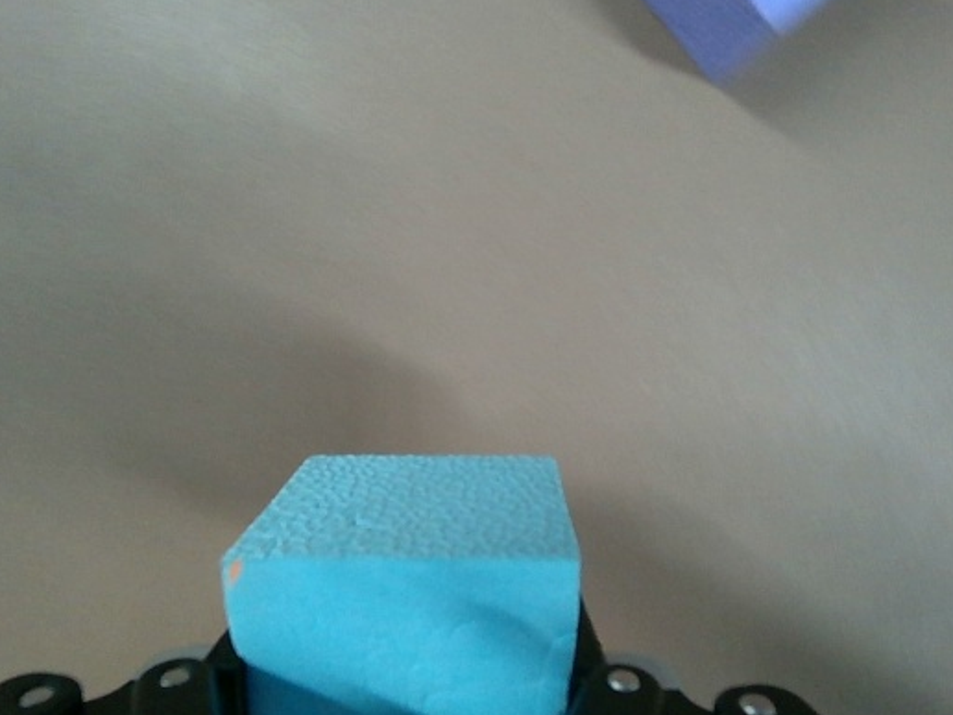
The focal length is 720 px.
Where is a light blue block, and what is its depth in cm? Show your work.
Location: (399, 586)
Opposite edges: (229, 627), (575, 627)
Span in pixels = 575 − 229 = 346 px
Actual span ≈ 5.7 cm
Distance = focal length × actual span ÷ span in pixels = 720 × 5.7 ÷ 346 = 11.9 cm
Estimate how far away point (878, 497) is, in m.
0.25
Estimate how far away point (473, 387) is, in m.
0.25
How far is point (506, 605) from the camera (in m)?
0.11
